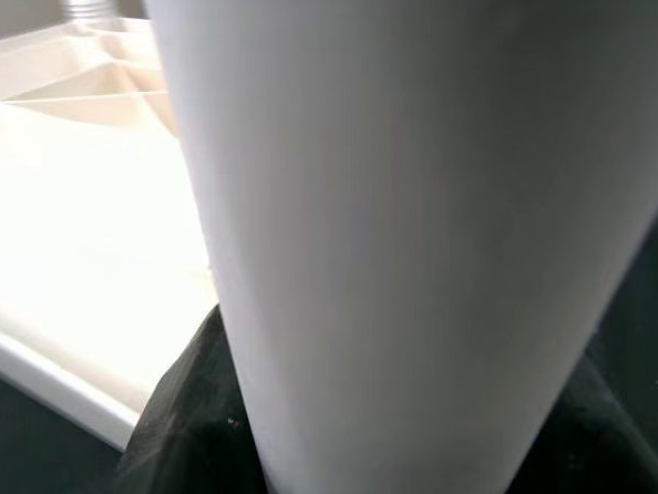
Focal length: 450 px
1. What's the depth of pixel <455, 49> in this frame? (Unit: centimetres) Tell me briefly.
Depth: 4.2 centimetres.
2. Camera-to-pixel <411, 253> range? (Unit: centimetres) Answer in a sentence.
The depth is 5.2 centimetres.
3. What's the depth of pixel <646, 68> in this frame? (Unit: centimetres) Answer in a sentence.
The depth is 4.4 centimetres.
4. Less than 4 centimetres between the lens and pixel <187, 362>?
no
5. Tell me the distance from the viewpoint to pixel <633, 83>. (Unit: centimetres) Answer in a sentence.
It's 4.4 centimetres away.
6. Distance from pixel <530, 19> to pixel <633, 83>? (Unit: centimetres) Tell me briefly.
Just about 1.4 centimetres.
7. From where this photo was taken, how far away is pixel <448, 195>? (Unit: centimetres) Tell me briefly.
Looks like 4.8 centimetres.
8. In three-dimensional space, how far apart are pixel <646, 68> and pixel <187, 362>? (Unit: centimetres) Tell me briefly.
Around 6.4 centimetres.
